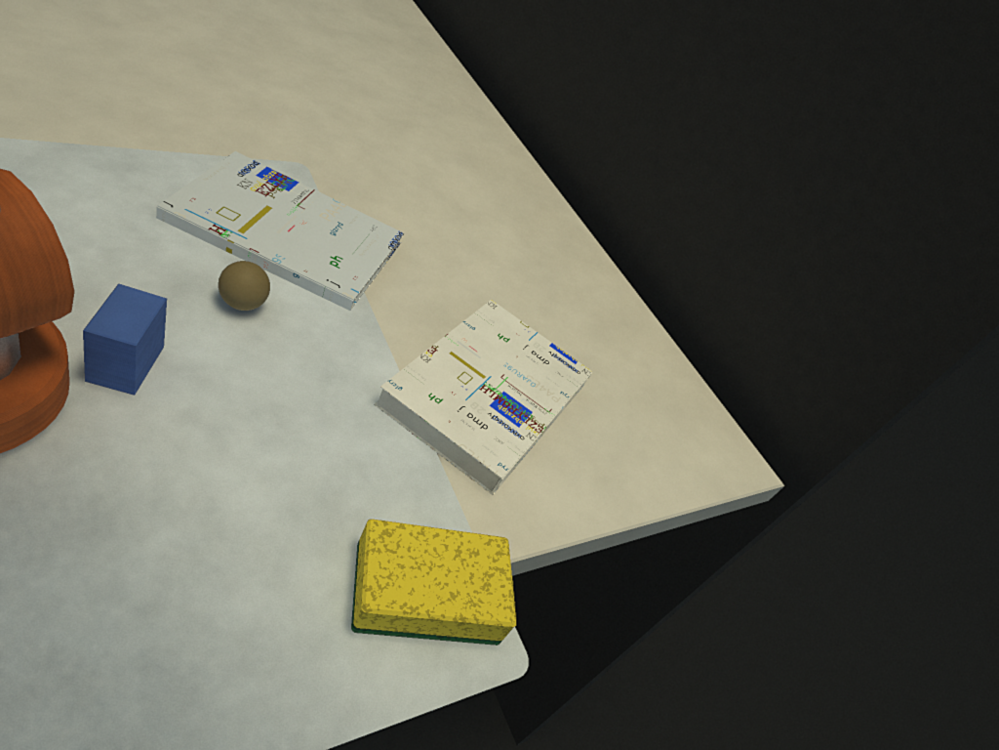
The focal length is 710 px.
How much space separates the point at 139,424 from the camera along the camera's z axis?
1.562ft

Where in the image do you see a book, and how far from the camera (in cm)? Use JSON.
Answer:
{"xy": [283, 228], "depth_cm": 65.0}

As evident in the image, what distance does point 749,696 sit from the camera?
4.745 ft

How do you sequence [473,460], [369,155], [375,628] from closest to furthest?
[375,628] < [473,460] < [369,155]

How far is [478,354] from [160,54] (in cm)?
53.7

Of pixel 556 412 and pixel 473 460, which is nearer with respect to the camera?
pixel 473 460

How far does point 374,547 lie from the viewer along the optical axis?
1.451 feet

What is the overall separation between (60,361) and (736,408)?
0.622 meters

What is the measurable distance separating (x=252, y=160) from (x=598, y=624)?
0.742 metres

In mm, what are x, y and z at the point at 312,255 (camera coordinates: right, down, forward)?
(-169, -108, 639)

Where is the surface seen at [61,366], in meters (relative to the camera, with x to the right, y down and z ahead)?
(-0.276, -0.005, 0.446)

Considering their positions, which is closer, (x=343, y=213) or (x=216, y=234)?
(x=216, y=234)

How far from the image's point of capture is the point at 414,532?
0.460 m

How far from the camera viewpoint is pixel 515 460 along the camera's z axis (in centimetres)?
54.6

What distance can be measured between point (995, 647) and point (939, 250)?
5.681 feet

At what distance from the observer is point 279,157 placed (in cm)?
74.9

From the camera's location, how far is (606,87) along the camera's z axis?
0.887 m

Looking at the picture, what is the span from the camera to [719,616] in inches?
61.37
